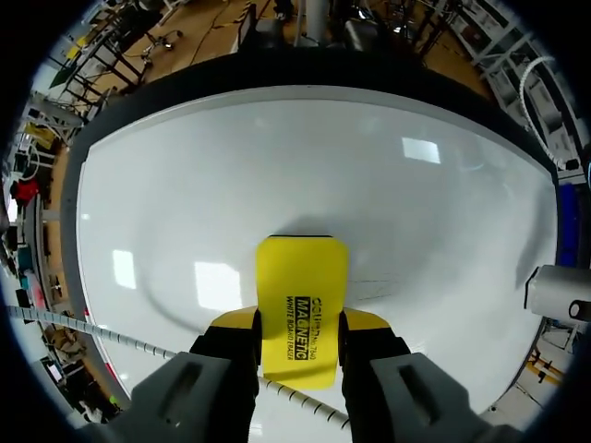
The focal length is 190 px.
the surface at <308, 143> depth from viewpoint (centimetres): 12.9
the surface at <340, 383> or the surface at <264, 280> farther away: surface at <340, 383>
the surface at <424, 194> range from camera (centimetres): 12.6
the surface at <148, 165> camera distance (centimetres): 13.4
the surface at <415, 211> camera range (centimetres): 12.6
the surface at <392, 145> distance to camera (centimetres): 12.7
